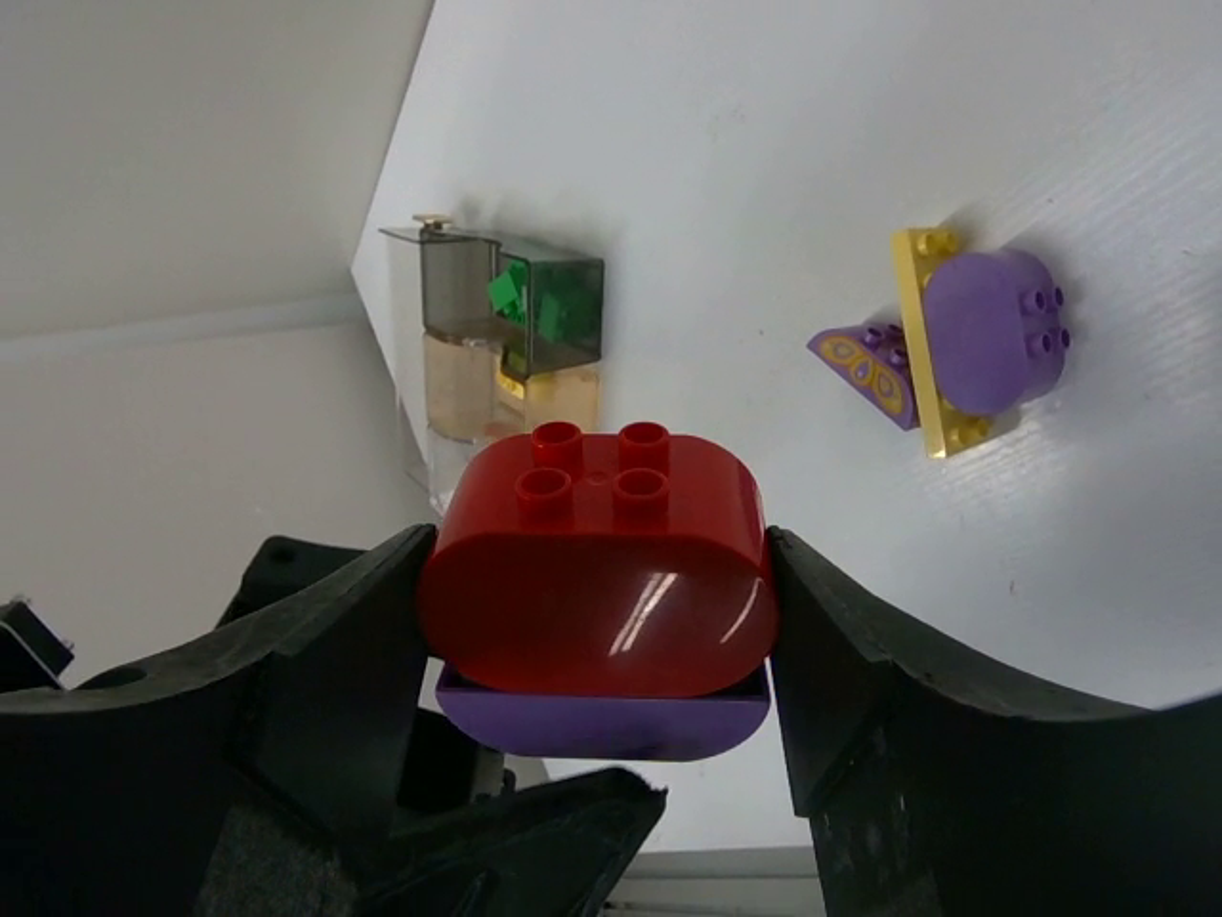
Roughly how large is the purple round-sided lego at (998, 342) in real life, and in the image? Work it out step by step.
Actual size: about 5.9 cm
Endpoints: (985, 253), (1008, 408)
Size in the image = sqrt((1008 - 985)^2 + (408 - 253)^2) = 157 px
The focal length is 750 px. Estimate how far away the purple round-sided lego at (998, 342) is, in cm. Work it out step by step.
Distance = focal length * actual size / size in the image = 750 * 5.9 / 157 = 28.2 cm
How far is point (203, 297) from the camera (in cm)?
82.7
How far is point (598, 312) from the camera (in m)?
0.519
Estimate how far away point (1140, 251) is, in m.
0.265
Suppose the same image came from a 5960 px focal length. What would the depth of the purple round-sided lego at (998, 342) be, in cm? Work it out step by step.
Distance = focal length * actual size / size in the image = 5960 * 5.9 / 157 = 224.0 cm
